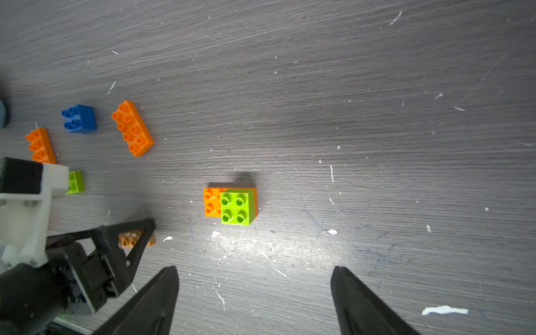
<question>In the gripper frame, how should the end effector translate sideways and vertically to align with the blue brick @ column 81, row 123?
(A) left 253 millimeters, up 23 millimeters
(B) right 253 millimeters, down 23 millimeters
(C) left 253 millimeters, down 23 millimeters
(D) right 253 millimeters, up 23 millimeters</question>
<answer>A</answer>
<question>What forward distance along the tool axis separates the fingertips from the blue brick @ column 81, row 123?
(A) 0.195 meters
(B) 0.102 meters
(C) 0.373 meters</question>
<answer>A</answer>
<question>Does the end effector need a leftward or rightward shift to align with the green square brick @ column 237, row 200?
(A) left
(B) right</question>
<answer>A</answer>
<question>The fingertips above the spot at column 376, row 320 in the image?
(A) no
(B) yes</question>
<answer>B</answer>
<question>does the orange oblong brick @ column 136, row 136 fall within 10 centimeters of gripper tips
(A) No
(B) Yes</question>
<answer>A</answer>
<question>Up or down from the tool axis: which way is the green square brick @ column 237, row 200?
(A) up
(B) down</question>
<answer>B</answer>
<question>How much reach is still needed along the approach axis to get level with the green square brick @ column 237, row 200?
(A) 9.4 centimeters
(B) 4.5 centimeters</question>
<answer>A</answer>
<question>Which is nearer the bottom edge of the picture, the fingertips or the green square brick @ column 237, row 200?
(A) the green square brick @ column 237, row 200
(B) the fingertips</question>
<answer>B</answer>
